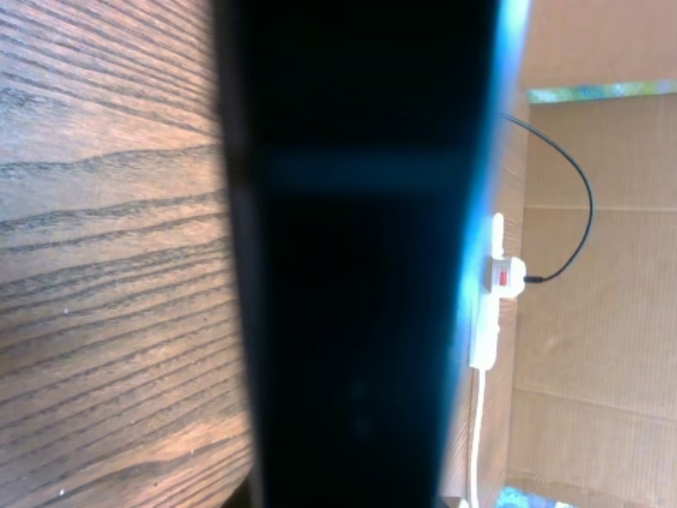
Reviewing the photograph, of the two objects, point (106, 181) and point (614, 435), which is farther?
point (614, 435)

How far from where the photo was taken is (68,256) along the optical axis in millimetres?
144

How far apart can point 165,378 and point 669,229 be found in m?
0.91

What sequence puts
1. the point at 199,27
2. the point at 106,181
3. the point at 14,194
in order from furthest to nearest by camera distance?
the point at 199,27 → the point at 106,181 → the point at 14,194

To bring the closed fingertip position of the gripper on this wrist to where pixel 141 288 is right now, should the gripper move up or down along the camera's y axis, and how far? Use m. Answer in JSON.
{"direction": "up", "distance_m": 0.021}

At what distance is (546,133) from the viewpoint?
891 millimetres

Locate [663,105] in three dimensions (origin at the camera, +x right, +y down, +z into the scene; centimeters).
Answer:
(58.3, -26.7, 80.6)

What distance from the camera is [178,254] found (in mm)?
181

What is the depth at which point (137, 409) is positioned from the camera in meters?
0.17

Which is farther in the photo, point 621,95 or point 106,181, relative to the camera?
point 621,95

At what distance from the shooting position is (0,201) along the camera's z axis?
0.13 metres

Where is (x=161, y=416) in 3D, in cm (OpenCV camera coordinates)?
(-6.9, 6.4, 17.9)

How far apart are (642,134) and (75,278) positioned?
0.96 m

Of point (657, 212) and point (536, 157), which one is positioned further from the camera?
point (536, 157)

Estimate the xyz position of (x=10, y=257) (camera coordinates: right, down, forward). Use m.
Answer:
(-0.093, 0.001, 0.130)

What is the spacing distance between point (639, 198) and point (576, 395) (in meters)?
0.39

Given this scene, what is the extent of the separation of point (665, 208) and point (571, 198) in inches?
6.05

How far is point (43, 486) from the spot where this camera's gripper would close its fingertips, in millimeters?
110

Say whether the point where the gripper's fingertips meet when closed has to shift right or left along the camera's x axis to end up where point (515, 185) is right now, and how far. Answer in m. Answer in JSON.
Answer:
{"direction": "right", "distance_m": 0.316}

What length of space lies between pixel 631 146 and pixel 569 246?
211 millimetres

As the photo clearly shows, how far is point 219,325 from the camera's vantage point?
0.20m

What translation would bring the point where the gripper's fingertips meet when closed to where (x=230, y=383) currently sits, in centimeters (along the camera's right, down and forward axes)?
(-5.0, 2.5, 11.6)

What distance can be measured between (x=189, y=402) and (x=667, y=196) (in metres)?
0.91

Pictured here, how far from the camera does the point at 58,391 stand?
5.67 inches

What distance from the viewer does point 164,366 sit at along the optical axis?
17.9 centimetres

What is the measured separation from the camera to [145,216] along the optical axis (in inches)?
6.58

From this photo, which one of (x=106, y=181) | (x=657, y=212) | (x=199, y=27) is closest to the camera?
(x=106, y=181)
